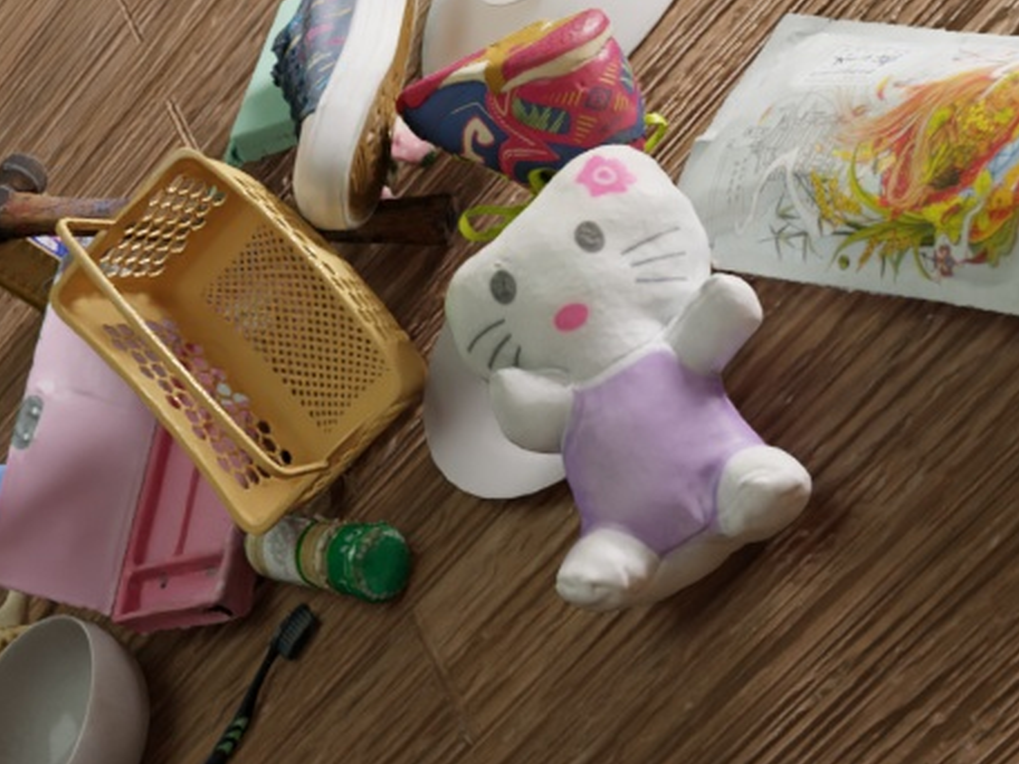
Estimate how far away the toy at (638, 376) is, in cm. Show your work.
Edge pixels: (526, 206), (773, 538)
Real size: about 18.7 cm
Apparent size = sqrt((773 - 526)^2 + (538 - 206)^2) = 414 px
Focal length: about 2050 px
Depth = focal length * real size / apparent size = 2050 * 18.7 / 414 = 92.6 cm
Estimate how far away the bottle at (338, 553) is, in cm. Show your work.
Edge pixels: (245, 550), (411, 565)
Real size: about 9.0 cm
Apparent size = sqrt((411 - 245)^2 + (565 - 550)^2) = 167 px
Depth = focal length * real size / apparent size = 2050 * 9.0 / 167 = 110.5 cm
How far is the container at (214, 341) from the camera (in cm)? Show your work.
Edge pixels: (61, 222), (307, 504)
Real size: about 20.1 cm
Apparent size = sqrt((307 - 61)^2 + (504 - 222)^2) = 374 px
Depth = focal length * real size / apparent size = 2050 * 20.1 / 374 = 110.2 cm
